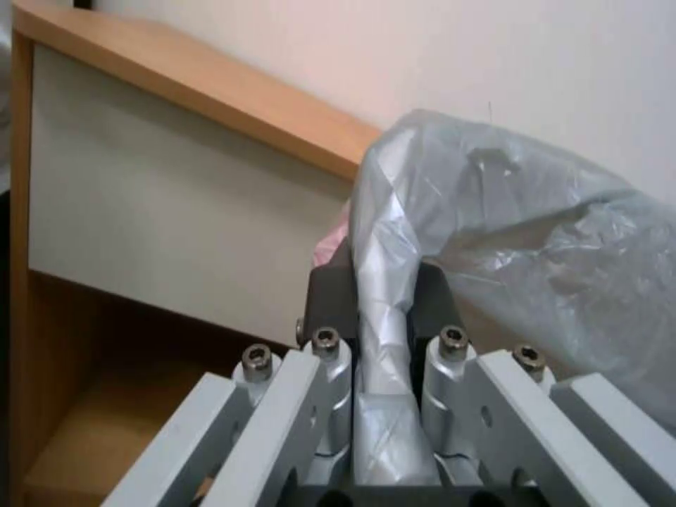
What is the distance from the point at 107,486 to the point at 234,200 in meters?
0.32

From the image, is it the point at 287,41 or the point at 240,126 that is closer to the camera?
the point at 240,126

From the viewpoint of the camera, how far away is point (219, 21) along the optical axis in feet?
1.76

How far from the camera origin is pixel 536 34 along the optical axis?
24.03 inches

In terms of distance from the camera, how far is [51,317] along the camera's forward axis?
0.35 meters

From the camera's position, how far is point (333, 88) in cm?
59.1

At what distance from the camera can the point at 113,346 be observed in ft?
1.77

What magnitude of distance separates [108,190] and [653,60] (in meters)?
0.91

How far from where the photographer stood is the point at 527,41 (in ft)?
2.01

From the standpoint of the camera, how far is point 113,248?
29.6 cm

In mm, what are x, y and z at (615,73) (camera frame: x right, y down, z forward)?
(531, -258, 651)

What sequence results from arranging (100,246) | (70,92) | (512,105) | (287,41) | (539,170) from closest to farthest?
1. (539,170)
2. (70,92)
3. (100,246)
4. (287,41)
5. (512,105)

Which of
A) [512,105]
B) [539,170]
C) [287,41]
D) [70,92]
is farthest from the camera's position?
[512,105]

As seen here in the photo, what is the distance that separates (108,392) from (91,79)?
367 millimetres

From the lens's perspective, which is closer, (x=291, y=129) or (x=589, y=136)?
(x=291, y=129)

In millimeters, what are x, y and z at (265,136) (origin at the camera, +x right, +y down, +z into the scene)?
(-56, -68, 267)

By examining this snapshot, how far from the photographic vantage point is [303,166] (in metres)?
0.29

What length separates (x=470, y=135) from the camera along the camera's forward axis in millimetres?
123

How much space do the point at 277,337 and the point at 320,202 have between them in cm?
11.6

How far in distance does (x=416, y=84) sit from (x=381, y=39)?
0.09 m

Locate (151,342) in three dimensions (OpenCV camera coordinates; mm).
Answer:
(-314, 113, 576)

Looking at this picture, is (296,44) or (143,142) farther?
(296,44)

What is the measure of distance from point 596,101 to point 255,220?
709mm
